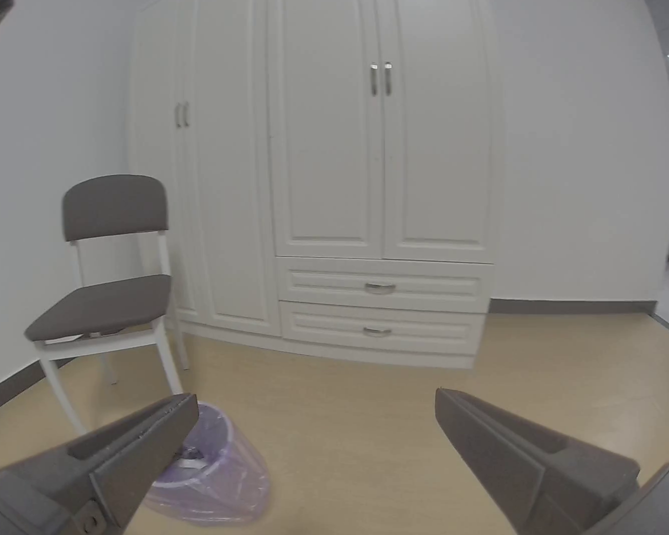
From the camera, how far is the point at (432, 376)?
I'd estimate 94.3 centimetres.
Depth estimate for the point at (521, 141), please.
Roughly 112.9 centimetres from the viewpoint.
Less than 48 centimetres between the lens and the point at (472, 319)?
No
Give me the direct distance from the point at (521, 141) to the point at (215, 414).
Around 171.9 centimetres, point to point.
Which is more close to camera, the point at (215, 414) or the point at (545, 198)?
Closer: the point at (215, 414)
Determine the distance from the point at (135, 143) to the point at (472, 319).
Best guess: 166.5 centimetres.
